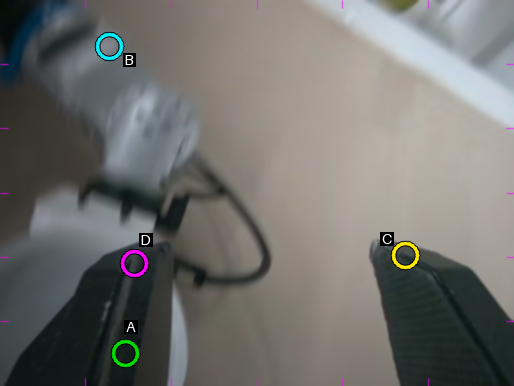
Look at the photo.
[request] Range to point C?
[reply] 90 millimetres
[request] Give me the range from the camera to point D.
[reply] 77 millimetres
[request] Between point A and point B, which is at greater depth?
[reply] Point B
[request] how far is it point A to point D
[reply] 20 millimetres
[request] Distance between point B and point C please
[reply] 240 millimetres
